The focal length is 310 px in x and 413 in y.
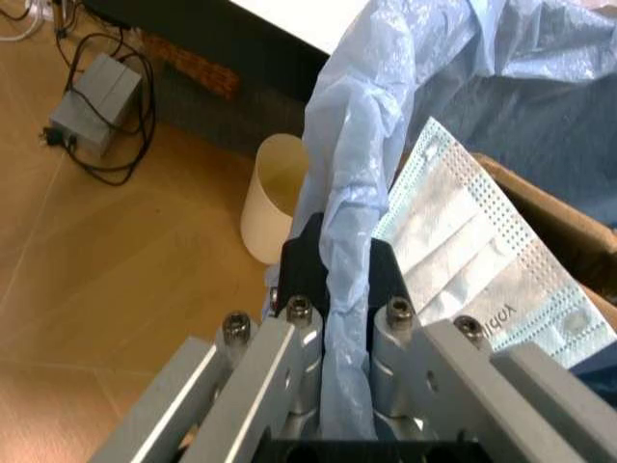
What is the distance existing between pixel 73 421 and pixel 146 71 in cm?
82.3

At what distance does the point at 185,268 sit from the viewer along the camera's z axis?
876 mm

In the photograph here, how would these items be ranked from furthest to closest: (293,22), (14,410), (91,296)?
1. (91,296)
2. (14,410)
3. (293,22)

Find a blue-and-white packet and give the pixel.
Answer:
[472, 280]

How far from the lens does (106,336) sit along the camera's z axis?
0.732 meters

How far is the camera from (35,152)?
818mm

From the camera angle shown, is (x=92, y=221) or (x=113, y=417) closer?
(x=113, y=417)

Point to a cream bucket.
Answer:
(275, 198)

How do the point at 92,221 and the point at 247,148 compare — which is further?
the point at 247,148

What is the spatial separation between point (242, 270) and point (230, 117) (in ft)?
1.292

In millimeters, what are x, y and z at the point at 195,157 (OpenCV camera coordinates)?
(-370, -187, 1025)

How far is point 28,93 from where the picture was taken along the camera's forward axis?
34.18 inches

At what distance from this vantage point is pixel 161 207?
0.914 meters

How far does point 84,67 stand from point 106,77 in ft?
0.352

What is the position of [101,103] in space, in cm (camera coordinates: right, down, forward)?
(-60.3, -28.5, 90.4)

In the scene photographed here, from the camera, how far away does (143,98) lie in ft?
3.355

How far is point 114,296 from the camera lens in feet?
2.538

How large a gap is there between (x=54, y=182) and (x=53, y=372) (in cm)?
37.6

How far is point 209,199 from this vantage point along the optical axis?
993mm
